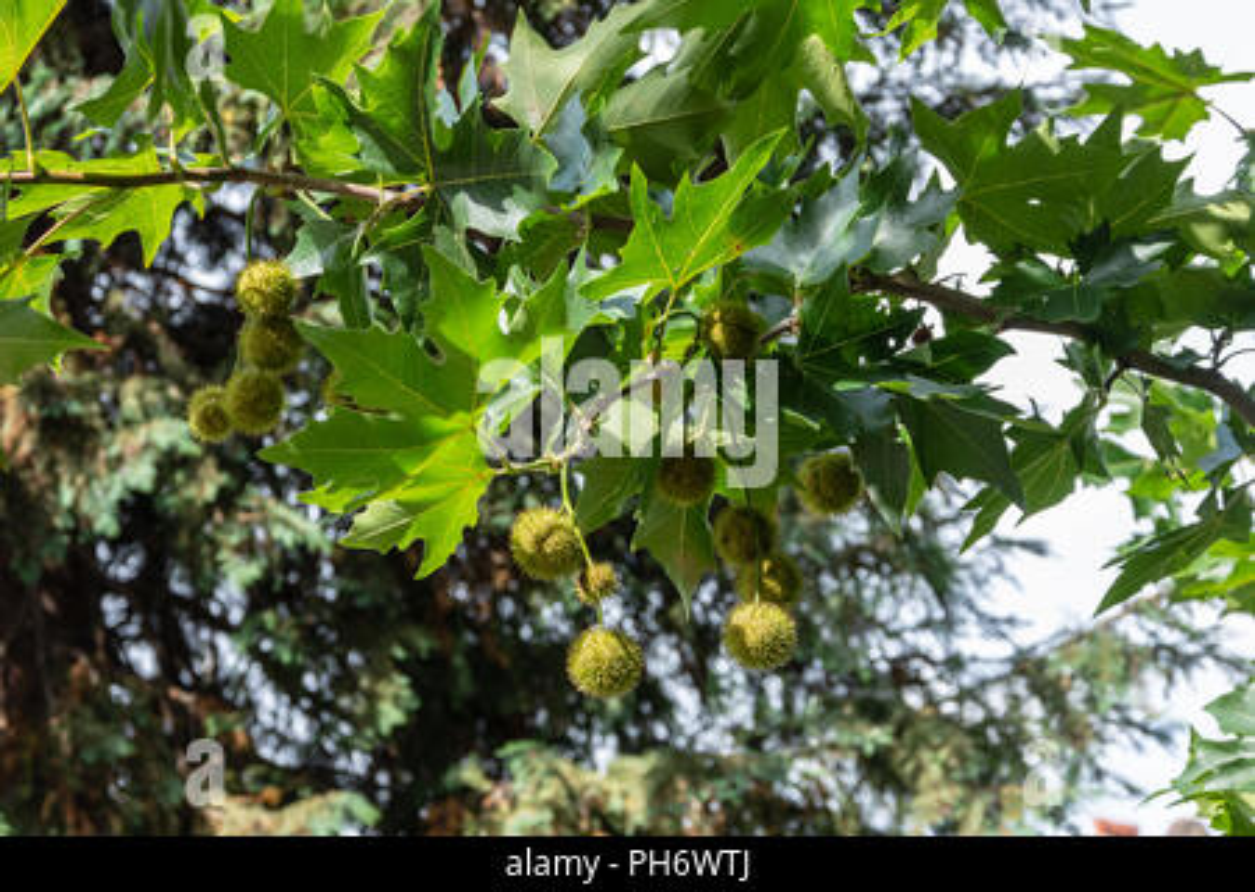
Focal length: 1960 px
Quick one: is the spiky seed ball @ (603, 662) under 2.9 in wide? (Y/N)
Y
